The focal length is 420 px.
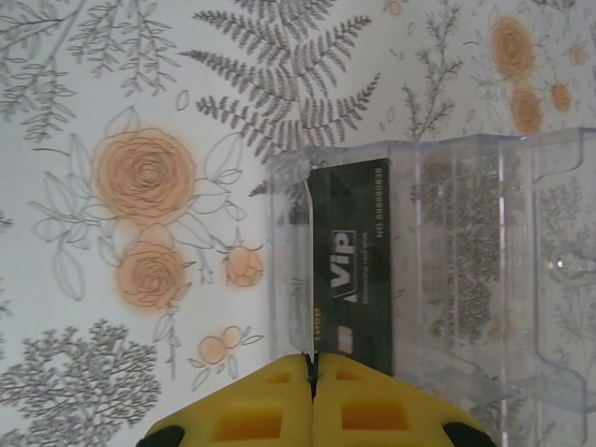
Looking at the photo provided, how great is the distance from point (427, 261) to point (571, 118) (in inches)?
6.44

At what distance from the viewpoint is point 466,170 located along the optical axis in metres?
0.248

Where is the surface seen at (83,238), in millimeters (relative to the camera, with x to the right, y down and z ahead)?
(-84, 6, 165)

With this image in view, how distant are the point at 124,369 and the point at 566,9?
353 mm

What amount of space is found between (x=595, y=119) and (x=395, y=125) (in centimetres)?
18.4

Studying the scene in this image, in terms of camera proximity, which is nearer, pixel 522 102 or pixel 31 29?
pixel 31 29

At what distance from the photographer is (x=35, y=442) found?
159mm

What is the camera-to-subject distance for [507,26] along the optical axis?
261 millimetres

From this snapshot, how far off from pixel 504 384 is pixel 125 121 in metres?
0.264

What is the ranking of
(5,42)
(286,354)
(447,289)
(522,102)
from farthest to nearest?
(522,102) → (447,289) → (286,354) → (5,42)

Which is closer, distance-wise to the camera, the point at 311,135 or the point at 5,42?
the point at 5,42

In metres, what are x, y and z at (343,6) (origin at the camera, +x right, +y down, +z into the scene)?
(0.023, -0.111, 0.211)

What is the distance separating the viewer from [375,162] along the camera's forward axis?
0.537 feet

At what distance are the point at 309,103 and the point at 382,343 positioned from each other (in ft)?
0.383

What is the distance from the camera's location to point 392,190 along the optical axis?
16.0 cm

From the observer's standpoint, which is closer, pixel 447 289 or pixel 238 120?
pixel 238 120

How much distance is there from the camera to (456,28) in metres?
0.243

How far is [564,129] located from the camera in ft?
0.937

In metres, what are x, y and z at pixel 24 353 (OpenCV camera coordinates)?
(-0.102, 0.048, 0.157)

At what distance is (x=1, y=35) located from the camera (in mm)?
153

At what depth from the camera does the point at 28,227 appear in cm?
15.7

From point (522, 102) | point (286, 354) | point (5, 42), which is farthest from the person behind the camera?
point (522, 102)

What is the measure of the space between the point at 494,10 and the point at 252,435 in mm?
283
